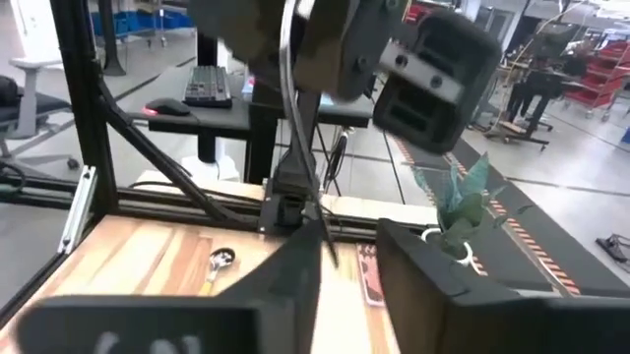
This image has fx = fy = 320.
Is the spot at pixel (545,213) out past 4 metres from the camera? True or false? false
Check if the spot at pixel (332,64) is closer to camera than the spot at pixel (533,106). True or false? true
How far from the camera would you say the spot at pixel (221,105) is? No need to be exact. The camera is 1.0 metres from the spot at pixel (221,105).
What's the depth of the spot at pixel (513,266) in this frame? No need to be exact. 2.1 metres from the camera.
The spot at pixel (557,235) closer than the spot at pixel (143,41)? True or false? true
